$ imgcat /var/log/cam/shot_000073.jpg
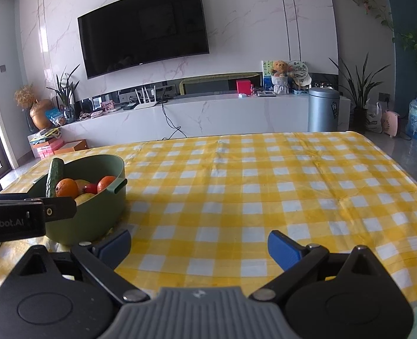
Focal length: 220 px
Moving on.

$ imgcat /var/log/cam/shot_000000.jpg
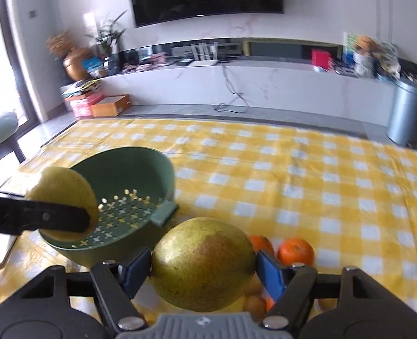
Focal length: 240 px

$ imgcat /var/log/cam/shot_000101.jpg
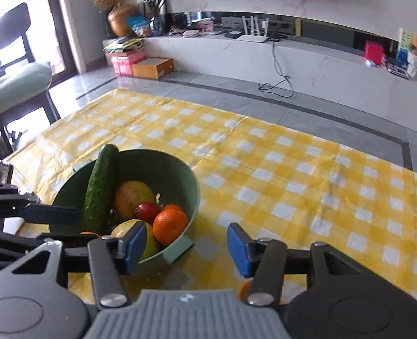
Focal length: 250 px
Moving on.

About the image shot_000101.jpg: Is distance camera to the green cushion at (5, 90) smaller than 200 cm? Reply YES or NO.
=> YES
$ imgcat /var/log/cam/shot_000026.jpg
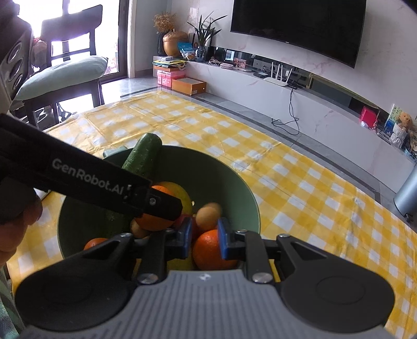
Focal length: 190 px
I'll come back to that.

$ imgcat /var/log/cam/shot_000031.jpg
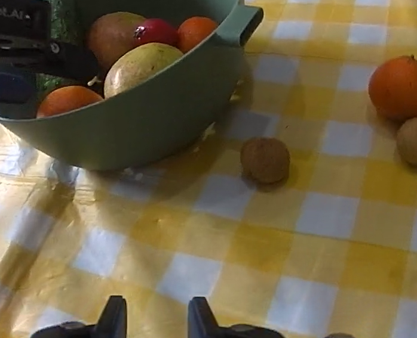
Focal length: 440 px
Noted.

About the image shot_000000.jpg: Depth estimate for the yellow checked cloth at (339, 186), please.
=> Looking through the camera, the yellow checked cloth at (339, 186) is about 37 cm away.
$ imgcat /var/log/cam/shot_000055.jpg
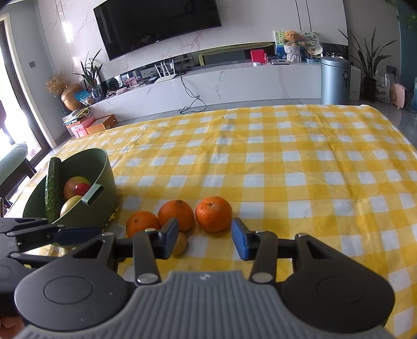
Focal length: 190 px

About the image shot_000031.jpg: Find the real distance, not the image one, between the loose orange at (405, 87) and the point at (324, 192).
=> The actual distance between the loose orange at (405, 87) and the point at (324, 192) is close to 8 cm.
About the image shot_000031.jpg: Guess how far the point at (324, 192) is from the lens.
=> Relative to the camera, the point at (324, 192) sits at a depth of 25 cm.
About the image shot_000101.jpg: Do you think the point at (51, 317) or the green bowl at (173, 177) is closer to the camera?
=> Of the point at (51, 317) and the green bowl at (173, 177), the lower depth value goes to the point at (51, 317).
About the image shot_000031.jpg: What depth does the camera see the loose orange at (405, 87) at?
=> The range from the camera to the loose orange at (405, 87) is 24 cm.
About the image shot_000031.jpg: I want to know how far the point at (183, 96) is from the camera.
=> From the lens, the point at (183, 96) is about 24 cm away.
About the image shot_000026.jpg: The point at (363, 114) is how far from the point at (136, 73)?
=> The Euclidean distance from the point at (136, 73) to the point at (363, 114) measures 271 cm.
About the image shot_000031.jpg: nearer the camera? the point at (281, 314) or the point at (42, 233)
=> Depth-wise, of the point at (281, 314) and the point at (42, 233), the nearer is the point at (281, 314).
